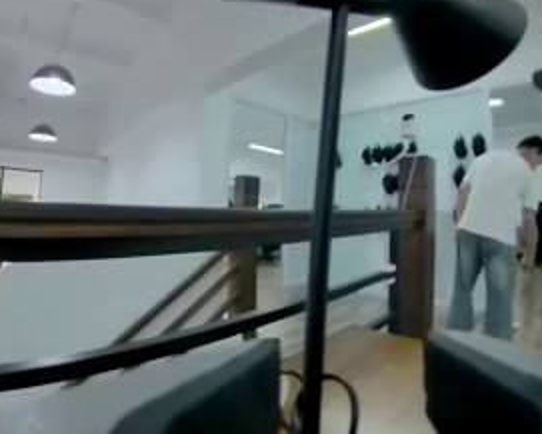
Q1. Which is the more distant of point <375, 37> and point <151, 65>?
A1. Probably point <151, 65>.

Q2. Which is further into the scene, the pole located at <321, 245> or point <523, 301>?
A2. That's point <523, 301>.

